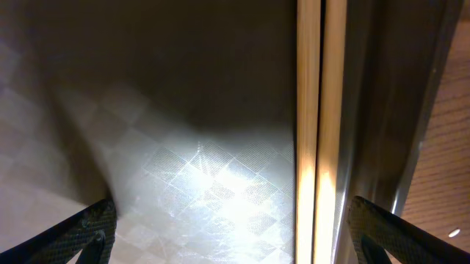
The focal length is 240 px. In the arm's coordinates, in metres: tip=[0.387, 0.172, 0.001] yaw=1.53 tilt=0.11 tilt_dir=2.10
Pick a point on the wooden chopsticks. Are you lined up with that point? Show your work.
Wooden chopsticks: pixel (316, 110)
Spot straight below the gripper: (230, 202)
Offset right in the picture ≈ 0.031 m
Offset up in the picture ≈ 0.042 m
Picture right, in the arm's axes = (cos(yaw), sin(yaw)) = (cos(1.53), sin(1.53)) = (0.041, 0.999)
Picture up, in the arm's axes = (-sin(yaw), cos(yaw)) = (-0.999, 0.041)
Move = offset right * picture right + offset up * picture up = 0.031 * (0.041, 0.999) + 0.042 * (-0.999, 0.041) = (-0.041, 0.033) m
Target = tip + move = (0.387, 0.172) + (-0.041, 0.033) = (0.346, 0.205) m
Distance to move = sqrt((-0.041)^2 + 0.033^2) = 0.053 m
Lined up (within 0.02 m)? 0.053 >= 0.02, so no
